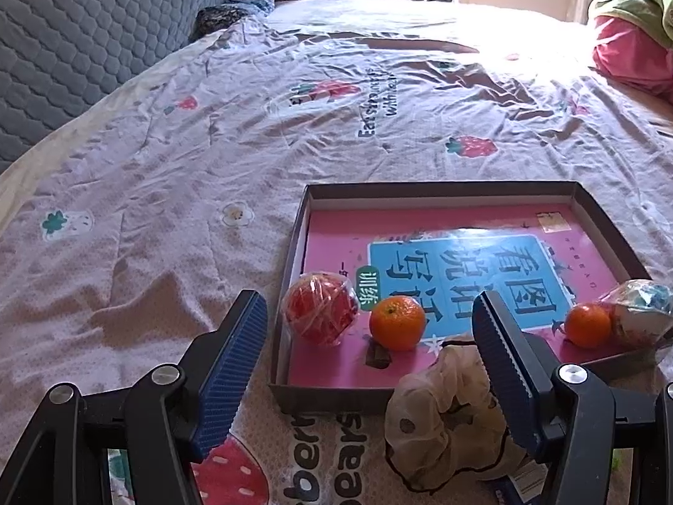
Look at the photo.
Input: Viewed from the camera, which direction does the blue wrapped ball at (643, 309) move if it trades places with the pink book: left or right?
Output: left
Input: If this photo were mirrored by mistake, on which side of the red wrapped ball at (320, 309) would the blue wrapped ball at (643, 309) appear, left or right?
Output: left
